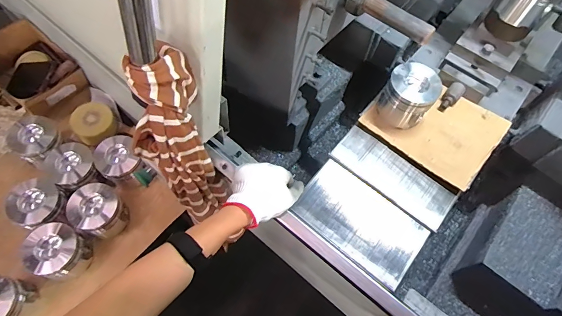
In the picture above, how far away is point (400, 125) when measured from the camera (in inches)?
27.13

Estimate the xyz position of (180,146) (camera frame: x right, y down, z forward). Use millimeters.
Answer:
(-137, -16, 472)

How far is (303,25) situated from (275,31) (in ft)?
0.199

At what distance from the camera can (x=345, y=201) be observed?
636 millimetres

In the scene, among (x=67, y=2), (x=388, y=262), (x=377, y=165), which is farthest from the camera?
(x=67, y=2)

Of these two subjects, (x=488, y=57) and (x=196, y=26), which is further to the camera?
(x=488, y=57)

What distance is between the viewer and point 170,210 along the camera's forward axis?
30.13 inches

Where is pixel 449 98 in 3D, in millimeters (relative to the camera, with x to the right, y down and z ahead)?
(340, -121, 706)

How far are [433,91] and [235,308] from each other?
1.032 meters

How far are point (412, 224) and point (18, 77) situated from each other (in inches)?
36.45

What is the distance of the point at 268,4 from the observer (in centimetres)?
58.7

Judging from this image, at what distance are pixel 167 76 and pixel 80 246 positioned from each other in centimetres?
44.6

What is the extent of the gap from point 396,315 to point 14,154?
2.759 feet

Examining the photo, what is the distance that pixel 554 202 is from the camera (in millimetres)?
785

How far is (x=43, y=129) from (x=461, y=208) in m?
1.089

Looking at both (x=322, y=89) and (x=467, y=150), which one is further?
(x=322, y=89)

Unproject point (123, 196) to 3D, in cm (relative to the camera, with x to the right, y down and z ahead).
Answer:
(-35.2, 8.5, 78.3)

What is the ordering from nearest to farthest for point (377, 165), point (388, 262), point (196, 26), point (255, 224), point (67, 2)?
point (196, 26)
point (255, 224)
point (388, 262)
point (377, 165)
point (67, 2)

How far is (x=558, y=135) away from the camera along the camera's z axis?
2.245 feet

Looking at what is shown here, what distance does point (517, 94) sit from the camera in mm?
743

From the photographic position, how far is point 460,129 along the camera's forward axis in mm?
698

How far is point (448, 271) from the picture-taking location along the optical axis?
84.1cm
